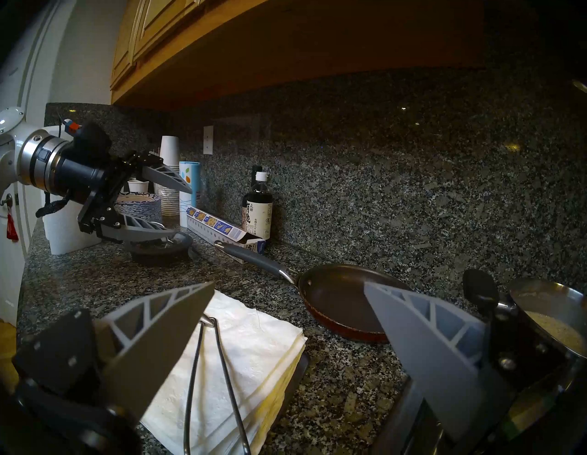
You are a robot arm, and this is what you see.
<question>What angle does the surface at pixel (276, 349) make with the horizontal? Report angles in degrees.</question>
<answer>4</answer>
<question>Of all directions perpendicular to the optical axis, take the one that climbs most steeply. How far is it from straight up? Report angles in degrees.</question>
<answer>16</answer>
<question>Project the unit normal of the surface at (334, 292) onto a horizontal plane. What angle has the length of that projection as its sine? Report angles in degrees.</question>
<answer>10</answer>
